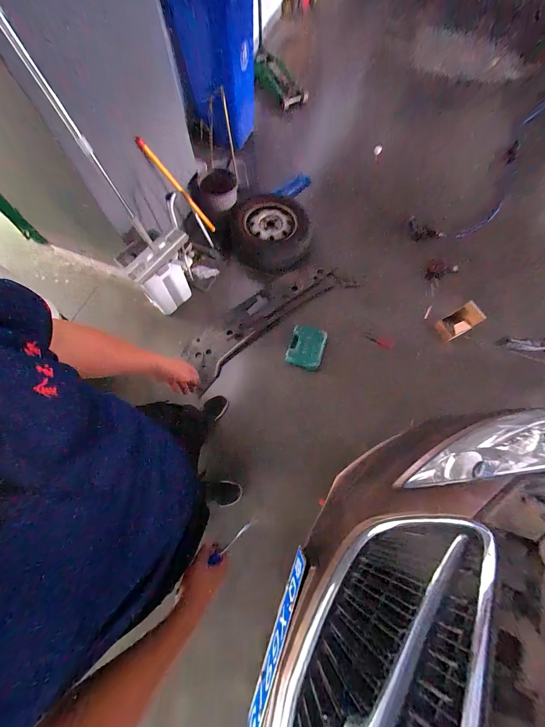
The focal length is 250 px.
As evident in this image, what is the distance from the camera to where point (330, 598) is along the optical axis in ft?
2.12

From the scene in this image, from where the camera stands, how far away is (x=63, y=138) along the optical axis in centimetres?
89.4

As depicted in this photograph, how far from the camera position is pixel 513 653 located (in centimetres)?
43.2

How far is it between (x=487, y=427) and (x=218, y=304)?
152.5 centimetres

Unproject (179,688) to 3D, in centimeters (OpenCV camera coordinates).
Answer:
(-41.2, 144.3, 112.1)

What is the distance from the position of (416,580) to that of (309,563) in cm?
37.0

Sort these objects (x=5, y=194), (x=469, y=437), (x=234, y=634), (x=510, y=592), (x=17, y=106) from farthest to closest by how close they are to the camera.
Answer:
(x=5, y=194) → (x=234, y=634) → (x=17, y=106) → (x=469, y=437) → (x=510, y=592)

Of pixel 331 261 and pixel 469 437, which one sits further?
pixel 331 261

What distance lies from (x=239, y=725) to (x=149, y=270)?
6.564ft

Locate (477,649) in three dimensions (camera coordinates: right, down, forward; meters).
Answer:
(0.318, 0.445, 0.393)

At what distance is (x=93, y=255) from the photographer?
1620 millimetres

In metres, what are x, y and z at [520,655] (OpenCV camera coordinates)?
(0.421, 0.496, 0.429)

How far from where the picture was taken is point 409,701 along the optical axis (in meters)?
0.41

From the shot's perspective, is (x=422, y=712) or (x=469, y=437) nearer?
(x=422, y=712)

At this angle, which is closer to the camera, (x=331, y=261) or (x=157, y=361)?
(x=157, y=361)

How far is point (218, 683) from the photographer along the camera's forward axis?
3.692ft

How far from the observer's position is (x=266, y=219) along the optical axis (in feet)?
5.68

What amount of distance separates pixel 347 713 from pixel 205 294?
1.79 m

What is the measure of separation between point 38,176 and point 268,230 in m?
1.19

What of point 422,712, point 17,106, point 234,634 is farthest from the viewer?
point 234,634

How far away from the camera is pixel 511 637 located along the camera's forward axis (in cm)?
44.1

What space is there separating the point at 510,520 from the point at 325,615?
0.48m

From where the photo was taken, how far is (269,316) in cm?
166.9
